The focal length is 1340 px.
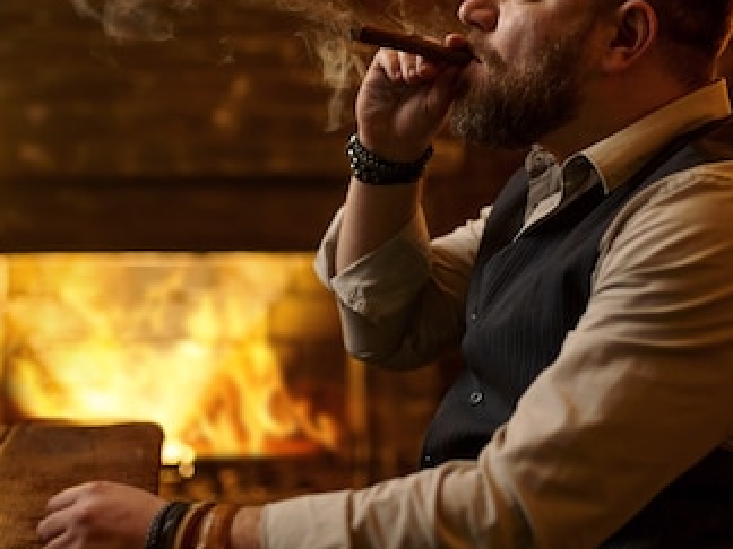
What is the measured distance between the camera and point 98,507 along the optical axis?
125cm

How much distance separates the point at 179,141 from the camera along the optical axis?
383 centimetres

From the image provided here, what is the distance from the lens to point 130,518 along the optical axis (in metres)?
1.23

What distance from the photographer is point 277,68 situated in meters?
3.83

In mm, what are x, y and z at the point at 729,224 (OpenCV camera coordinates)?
(343, -47, 1257)

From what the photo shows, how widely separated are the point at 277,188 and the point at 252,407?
728 millimetres

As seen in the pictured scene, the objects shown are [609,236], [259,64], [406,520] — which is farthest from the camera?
[259,64]

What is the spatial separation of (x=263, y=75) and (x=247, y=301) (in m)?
0.73

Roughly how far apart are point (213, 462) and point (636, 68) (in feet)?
9.29

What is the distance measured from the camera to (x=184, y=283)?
413 cm

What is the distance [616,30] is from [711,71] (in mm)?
150

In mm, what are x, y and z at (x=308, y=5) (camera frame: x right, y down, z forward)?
(-176, -818, 4054)

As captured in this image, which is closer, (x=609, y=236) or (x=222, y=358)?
(x=609, y=236)

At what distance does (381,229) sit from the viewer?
1841 mm

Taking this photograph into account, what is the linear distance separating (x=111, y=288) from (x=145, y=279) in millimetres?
105

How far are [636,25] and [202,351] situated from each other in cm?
281

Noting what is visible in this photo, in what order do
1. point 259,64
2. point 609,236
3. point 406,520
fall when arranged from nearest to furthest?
1. point 406,520
2. point 609,236
3. point 259,64

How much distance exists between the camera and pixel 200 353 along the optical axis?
164 inches

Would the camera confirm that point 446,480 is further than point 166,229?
No

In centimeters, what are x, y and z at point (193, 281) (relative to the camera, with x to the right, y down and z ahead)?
(-53, 2, 414)

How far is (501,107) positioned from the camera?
1.60 m

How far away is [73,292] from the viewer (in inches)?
162
